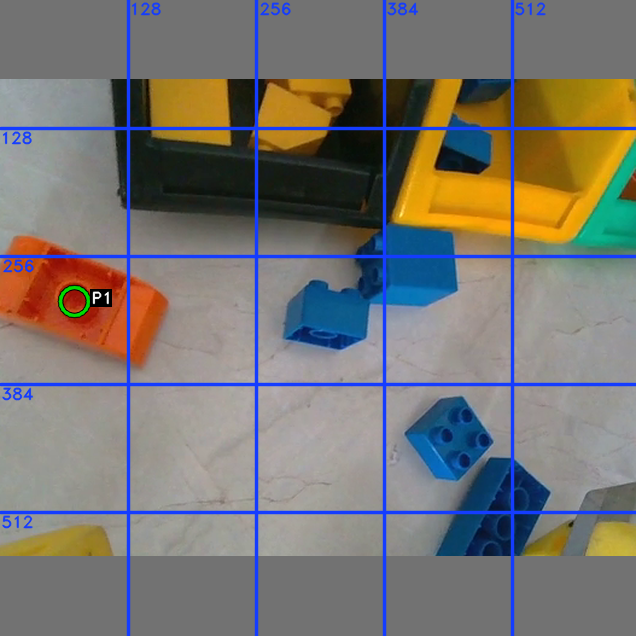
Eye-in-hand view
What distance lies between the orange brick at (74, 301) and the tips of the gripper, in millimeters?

154 mm.

